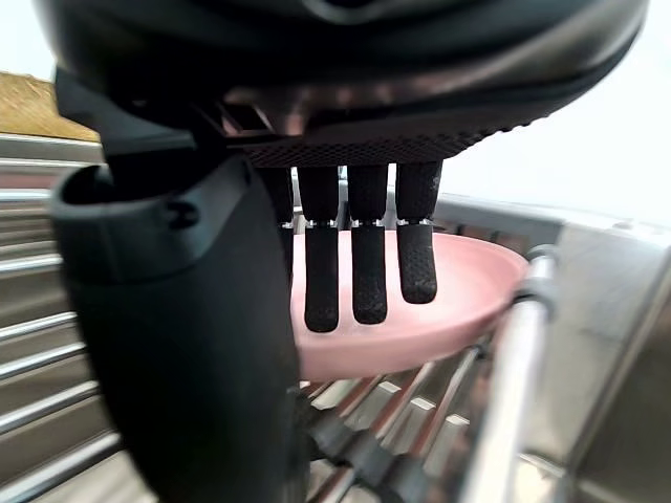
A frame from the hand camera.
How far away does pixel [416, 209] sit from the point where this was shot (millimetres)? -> Approx. 124 mm
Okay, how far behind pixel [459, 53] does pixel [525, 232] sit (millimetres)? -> Approx. 187 mm
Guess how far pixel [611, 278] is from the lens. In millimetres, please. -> Approx. 209 mm
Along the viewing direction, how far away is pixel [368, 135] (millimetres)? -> Approx. 68 mm
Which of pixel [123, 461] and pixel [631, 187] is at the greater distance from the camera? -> Pixel [631, 187]
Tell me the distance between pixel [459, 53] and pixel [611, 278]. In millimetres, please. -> Approx. 232 mm
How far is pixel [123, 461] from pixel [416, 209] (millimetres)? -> Approx. 182 mm
